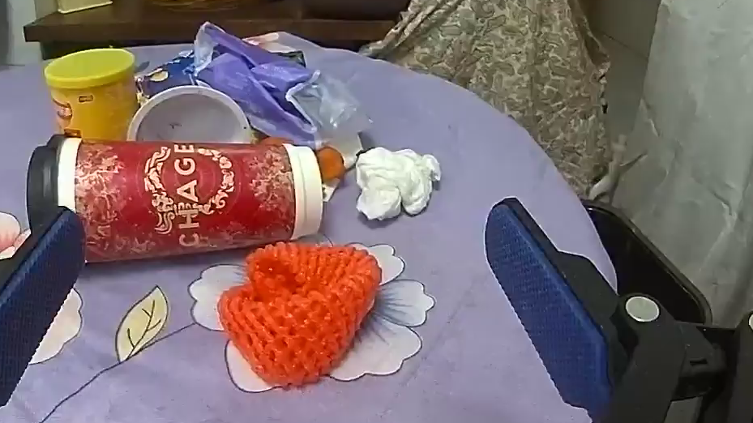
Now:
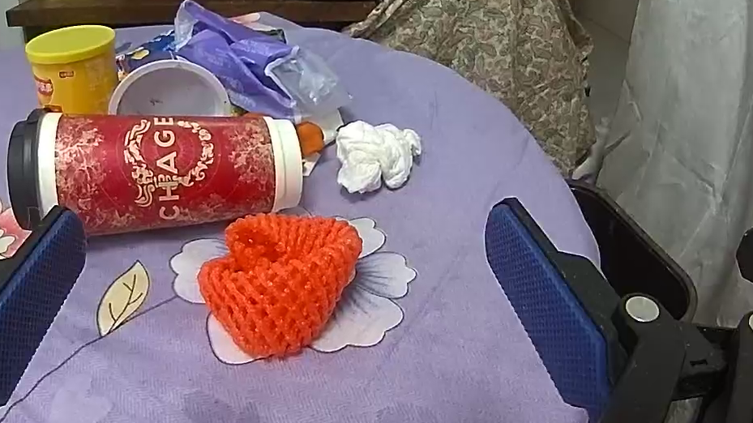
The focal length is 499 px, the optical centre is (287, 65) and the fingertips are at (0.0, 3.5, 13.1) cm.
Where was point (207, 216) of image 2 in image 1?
[226, 243]
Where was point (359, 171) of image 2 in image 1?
[378, 198]
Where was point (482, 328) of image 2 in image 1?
[498, 356]
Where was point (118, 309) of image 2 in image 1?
[137, 334]
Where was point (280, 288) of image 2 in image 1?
[299, 319]
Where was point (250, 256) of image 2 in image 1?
[270, 286]
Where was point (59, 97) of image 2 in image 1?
[78, 122]
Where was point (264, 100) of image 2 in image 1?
[284, 125]
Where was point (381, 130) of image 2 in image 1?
[401, 156]
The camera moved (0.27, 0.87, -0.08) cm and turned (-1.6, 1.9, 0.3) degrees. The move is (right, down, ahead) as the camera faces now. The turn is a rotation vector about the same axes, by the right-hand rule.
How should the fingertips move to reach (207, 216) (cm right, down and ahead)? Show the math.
Same point in image 1: (226, 243)
Lens distortion: too large to triangulate
Estimated depth ≈ 29.4 cm
Right of the camera ≈ -4.9 cm
Down from the camera ≈ 9.3 cm
Offset = (right, down, depth) − fingertips = (-4.9, 9.3, 29.4) − (0.0, 3.5, 13.1) = (-4.9, 5.8, 16.3) cm
Between the fingers? no
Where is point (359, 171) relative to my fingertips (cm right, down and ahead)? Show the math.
Same point in image 1: (378, 198)
Lens distortion: too large to triangulate
Estimated depth ≈ 33.6 cm
Right of the camera ≈ 5.0 cm
Down from the camera ≈ 7.3 cm
Offset = (right, down, depth) − fingertips = (5.0, 7.3, 33.6) − (0.0, 3.5, 13.1) = (5.0, 3.8, 20.5) cm
Between the fingers? no
